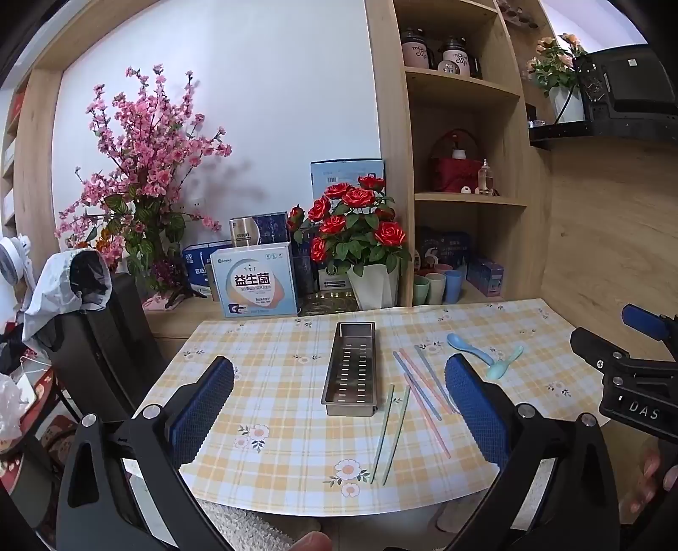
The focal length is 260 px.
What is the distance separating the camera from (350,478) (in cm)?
30.6

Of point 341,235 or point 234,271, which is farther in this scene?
point 234,271

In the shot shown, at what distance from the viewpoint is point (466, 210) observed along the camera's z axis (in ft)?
3.27

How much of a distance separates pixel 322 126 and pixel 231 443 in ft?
3.45

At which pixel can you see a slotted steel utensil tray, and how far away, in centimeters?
(351, 366), 56.3 centimeters

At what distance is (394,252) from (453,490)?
22.30 inches

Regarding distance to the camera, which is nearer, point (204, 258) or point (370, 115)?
point (370, 115)

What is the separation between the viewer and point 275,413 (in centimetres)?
44.0

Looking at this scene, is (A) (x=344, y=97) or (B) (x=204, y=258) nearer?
(A) (x=344, y=97)

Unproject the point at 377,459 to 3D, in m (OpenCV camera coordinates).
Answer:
(0.063, 0.276, 0.334)

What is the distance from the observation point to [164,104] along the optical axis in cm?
68.1

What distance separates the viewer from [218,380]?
93mm

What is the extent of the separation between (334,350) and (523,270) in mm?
693

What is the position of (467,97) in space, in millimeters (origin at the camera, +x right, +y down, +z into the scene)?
(449, -636, 652)

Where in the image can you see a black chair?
(97, 339)

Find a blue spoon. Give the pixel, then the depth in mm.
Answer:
(464, 346), 567 mm

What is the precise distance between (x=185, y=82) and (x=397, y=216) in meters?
1.12

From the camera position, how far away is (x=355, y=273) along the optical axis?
0.69 metres

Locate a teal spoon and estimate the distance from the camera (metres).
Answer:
(504, 362), 0.477 metres

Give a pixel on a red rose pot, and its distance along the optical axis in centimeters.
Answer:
(368, 237), 65.8 centimeters

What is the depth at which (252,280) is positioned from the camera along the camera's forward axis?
0.83 metres

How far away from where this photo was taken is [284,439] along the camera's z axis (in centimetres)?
38.2
